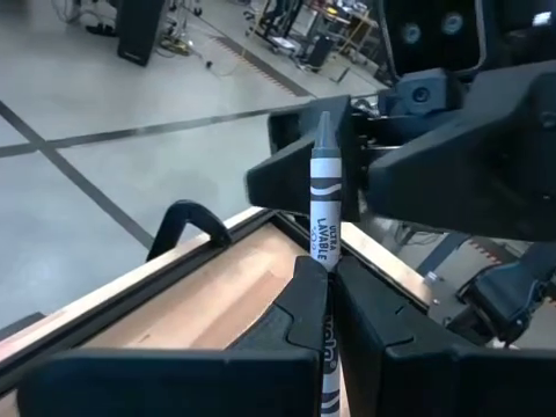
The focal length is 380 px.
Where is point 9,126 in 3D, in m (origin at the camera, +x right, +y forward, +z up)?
(-1.327, 1.910, 0.405)

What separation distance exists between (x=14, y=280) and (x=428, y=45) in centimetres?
152.3

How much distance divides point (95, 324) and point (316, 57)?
19.683 ft

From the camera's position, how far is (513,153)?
12.2 centimetres

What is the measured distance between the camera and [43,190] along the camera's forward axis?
1677 mm

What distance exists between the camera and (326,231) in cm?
10.1

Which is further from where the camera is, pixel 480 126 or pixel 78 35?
pixel 78 35

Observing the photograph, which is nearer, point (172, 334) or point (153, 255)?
point (172, 334)

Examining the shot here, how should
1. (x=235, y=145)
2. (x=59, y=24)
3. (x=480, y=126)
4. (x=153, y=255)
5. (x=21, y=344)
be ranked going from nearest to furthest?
1. (x=480, y=126)
2. (x=21, y=344)
3. (x=153, y=255)
4. (x=235, y=145)
5. (x=59, y=24)

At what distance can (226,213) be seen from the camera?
2.136 metres

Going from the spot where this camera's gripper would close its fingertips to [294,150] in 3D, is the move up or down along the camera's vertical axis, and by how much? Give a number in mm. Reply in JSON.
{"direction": "up", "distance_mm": 41}

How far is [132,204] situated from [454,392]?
6.437 feet

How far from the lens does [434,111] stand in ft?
0.539

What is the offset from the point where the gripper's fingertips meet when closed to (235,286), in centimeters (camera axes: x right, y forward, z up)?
(-7.1, 39.1, -8.4)

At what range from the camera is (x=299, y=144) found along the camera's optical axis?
142 mm

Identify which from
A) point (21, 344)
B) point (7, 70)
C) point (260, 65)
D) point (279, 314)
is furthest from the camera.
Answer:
point (260, 65)

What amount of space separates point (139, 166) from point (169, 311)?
1860mm

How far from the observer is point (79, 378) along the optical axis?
34 millimetres

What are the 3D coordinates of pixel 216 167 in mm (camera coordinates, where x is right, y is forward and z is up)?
(-403, 2492, 270)

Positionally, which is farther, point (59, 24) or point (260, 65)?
point (260, 65)

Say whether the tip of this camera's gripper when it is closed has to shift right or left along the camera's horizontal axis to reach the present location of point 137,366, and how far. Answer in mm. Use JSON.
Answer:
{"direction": "left", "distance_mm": 28}

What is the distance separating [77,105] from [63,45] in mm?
889

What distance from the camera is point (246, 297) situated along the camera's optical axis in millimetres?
494

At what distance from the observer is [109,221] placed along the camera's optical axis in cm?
170.4

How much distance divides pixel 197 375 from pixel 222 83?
4013mm

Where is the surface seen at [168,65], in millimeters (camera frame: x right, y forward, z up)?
(-1010, 3529, 1327)

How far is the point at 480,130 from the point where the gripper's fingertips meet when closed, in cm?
6.3
